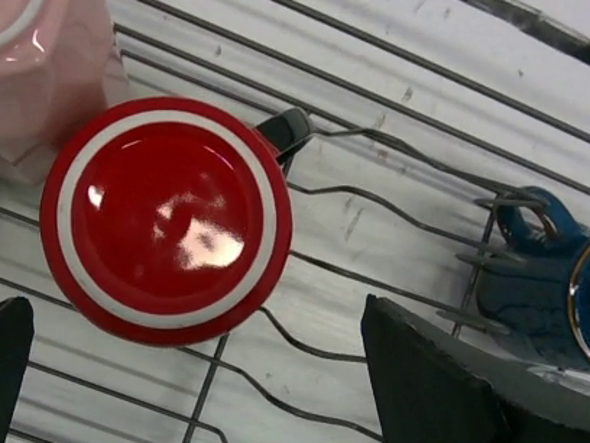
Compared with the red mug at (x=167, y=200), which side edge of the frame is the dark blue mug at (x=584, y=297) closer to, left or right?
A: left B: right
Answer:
B
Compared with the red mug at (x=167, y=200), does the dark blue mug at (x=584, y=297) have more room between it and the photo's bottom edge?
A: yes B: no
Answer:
B
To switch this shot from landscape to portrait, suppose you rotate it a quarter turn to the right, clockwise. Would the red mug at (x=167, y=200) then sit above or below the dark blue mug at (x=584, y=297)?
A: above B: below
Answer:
A
